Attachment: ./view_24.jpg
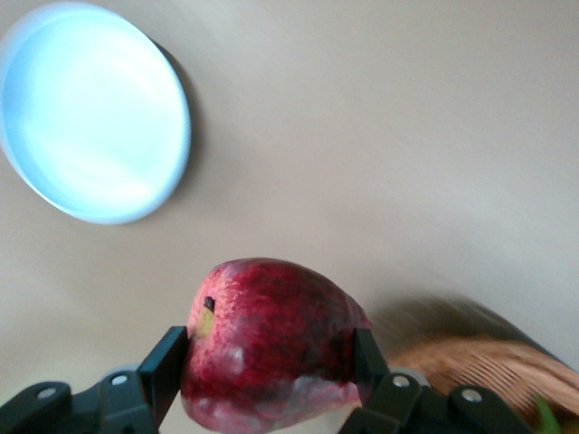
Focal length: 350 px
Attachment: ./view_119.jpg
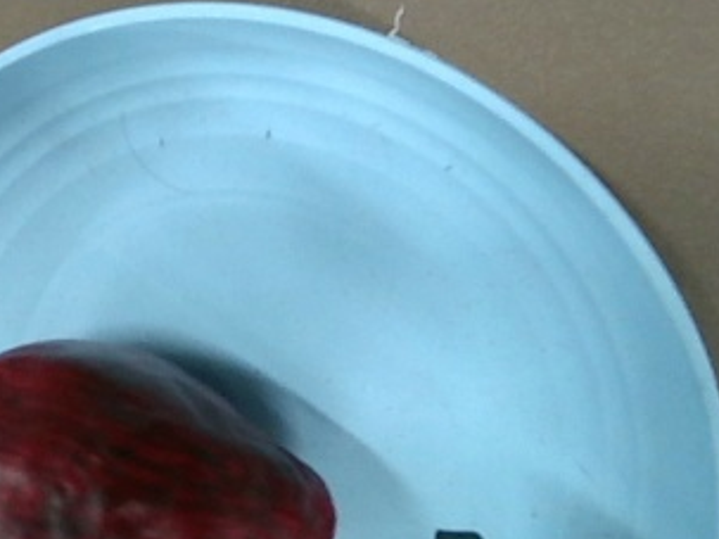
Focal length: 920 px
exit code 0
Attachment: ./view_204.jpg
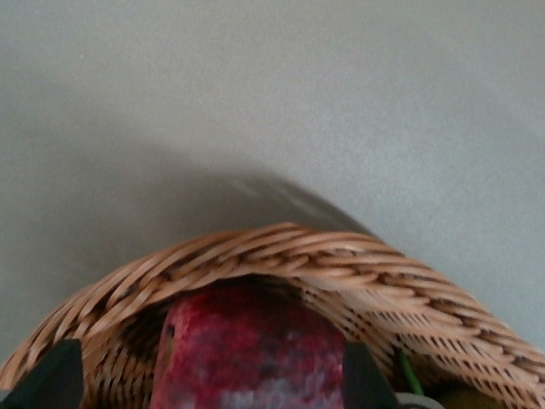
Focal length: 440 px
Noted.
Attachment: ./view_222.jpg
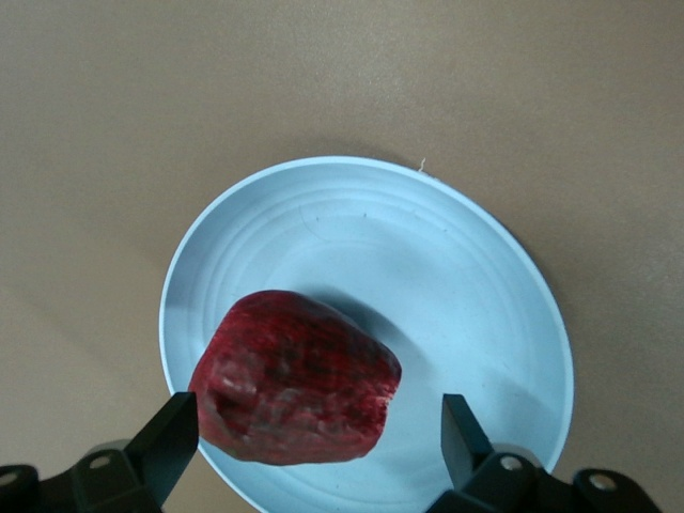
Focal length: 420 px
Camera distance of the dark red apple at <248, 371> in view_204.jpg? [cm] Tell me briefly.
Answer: About 16.9 centimeters.
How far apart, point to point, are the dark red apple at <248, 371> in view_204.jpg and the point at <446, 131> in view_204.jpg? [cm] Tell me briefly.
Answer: Roughly 15.3 centimeters.
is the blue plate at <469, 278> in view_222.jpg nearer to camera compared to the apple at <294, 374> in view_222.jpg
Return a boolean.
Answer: False
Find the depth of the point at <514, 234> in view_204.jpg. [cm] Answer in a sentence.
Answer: The depth is 25.4 centimeters.
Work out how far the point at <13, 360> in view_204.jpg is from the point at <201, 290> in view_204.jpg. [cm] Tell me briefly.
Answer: roughly 7.5 centimeters
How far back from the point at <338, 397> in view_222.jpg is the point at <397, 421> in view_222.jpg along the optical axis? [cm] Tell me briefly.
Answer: Around 5.9 centimeters, I think.
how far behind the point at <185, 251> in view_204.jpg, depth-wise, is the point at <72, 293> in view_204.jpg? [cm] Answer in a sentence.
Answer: The point at <72, 293> in view_204.jpg is 6.2 centimeters farther back.
